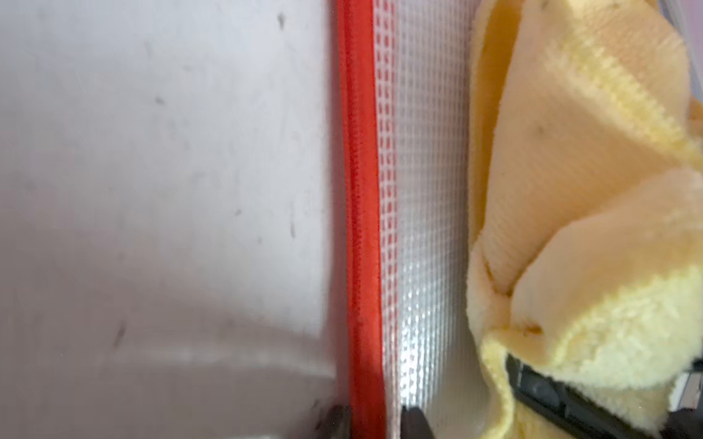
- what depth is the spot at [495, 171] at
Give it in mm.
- 102 millimeters
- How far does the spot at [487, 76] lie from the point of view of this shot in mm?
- 107 millimeters
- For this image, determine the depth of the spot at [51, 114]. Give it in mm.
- 54 millimeters
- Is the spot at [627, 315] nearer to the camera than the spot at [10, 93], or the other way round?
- the spot at [10, 93]
